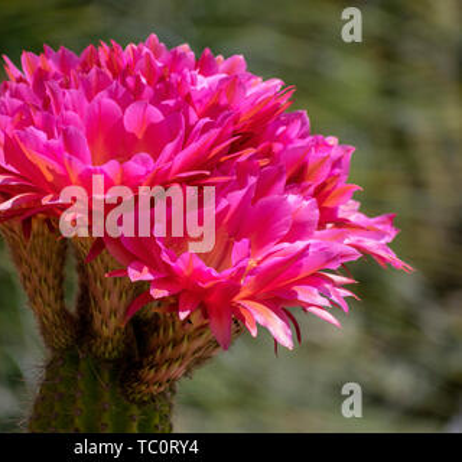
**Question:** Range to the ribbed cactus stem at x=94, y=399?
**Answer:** about 18.6 in

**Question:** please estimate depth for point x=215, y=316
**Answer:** about 16.5 in

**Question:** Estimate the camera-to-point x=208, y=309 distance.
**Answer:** about 16.6 in

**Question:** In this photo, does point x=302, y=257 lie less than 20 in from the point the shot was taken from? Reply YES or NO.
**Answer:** YES

